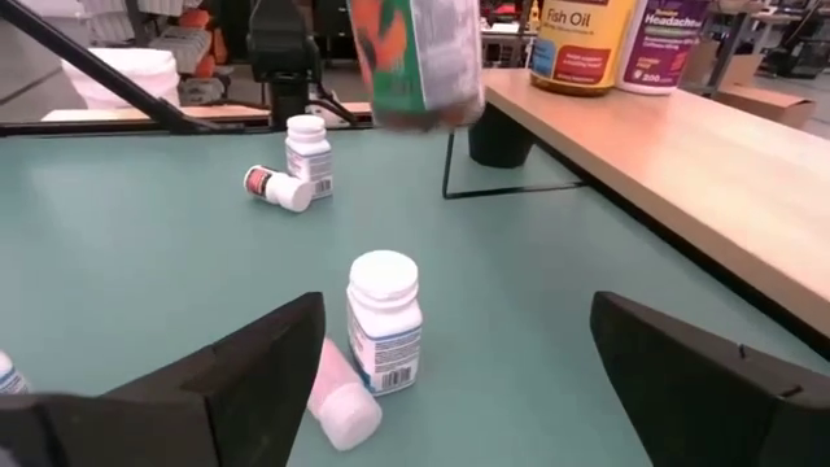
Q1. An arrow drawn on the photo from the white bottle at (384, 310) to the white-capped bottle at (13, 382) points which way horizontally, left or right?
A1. Left

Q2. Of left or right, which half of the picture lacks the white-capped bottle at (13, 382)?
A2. Right

